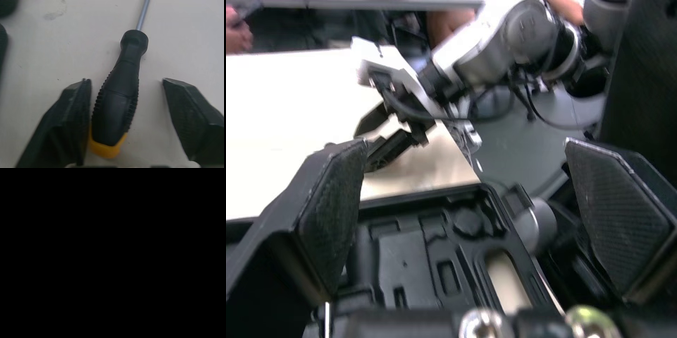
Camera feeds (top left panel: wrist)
The range from the camera to the screwdriver @ (117,105) is 0.075 m.
For the spot at pixel (8,91) versus the spot at pixel (106,138), closer to the camera is the spot at pixel (106,138).
The estimated distance from the spot at pixel (126,123) to the screwdriver @ (117,105) is 0.011 m.
The distance from the camera to the spot at pixel (194,94) is 0.066 m.
The straight-line distance between the spot at pixel (148,55) and the spot at pixel (106,138) is 0.072 m.
Seen from the camera, of the spot at pixel (148,55) and the spot at pixel (126,123) the further one is the spot at pixel (148,55).
The vector from the spot at pixel (144,151) to the spot at pixel (194,94) has a length of 0.046 m.
